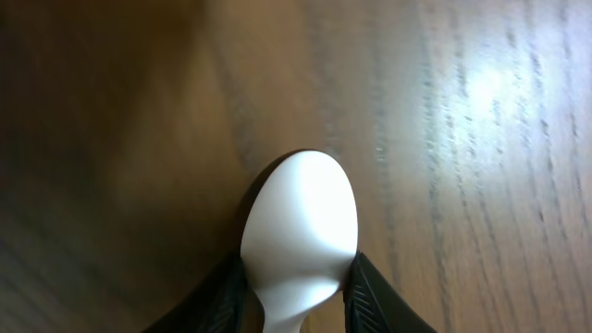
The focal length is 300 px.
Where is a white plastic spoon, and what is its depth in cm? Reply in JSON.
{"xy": [299, 245], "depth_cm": 8.8}
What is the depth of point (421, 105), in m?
0.081
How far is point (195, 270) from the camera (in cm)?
9.9
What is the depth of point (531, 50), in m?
0.076
